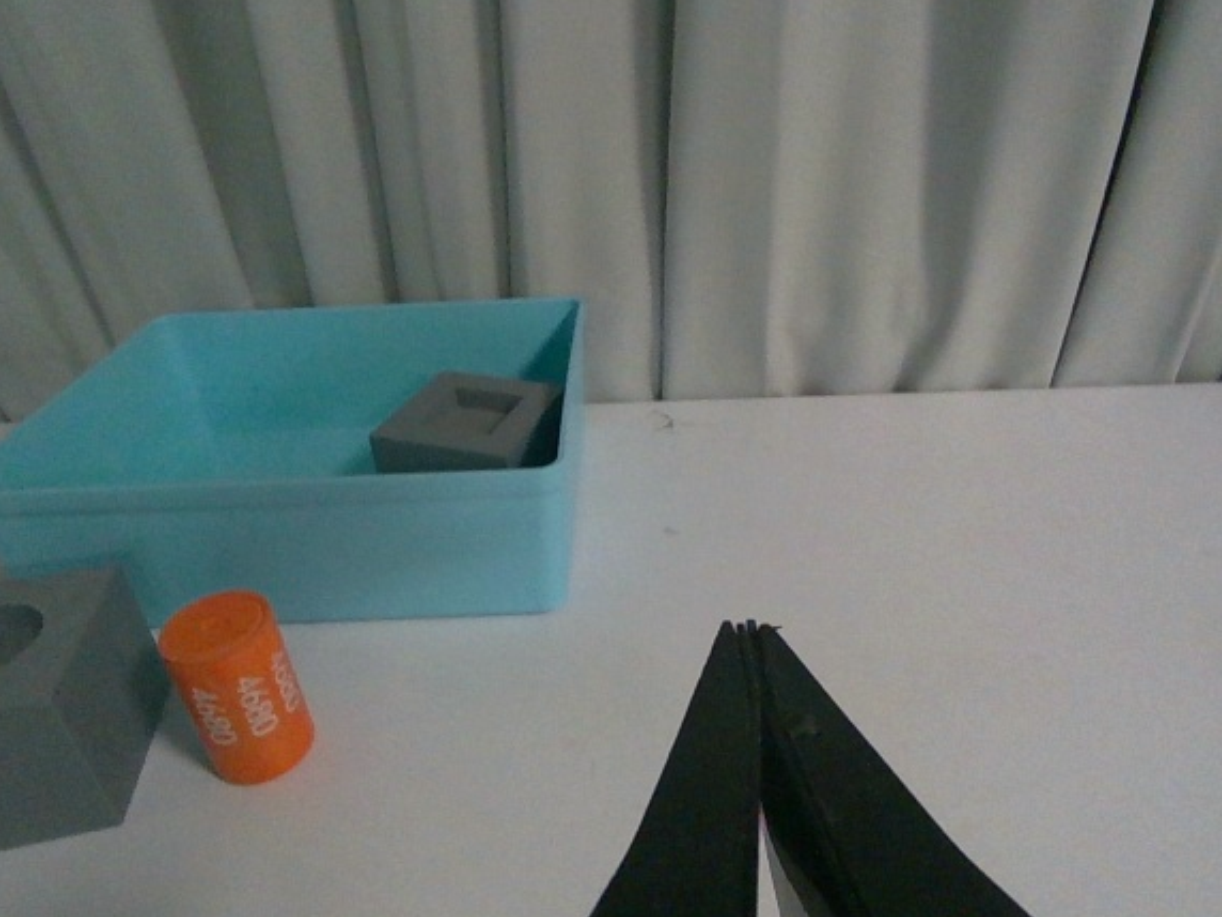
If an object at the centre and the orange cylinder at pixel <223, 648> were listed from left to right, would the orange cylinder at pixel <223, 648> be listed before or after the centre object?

before

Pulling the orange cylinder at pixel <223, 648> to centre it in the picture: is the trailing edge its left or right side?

left

